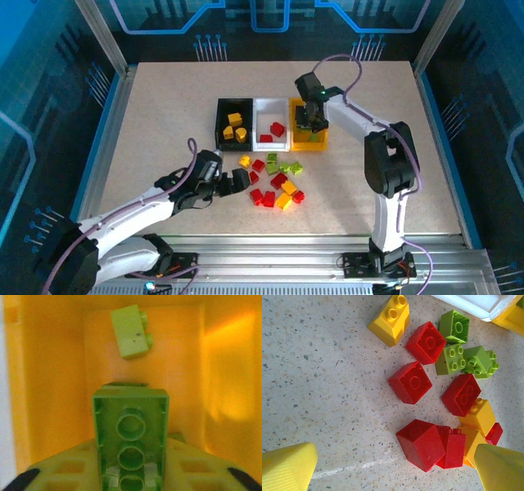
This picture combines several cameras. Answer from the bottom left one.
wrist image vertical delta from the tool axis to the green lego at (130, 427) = Up 0.9 in.
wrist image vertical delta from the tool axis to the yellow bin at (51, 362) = Up 1.5 in.
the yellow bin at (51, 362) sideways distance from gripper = Left 1.8 in.
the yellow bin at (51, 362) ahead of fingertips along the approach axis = 1.0 in.
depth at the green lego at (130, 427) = 3.0 in.
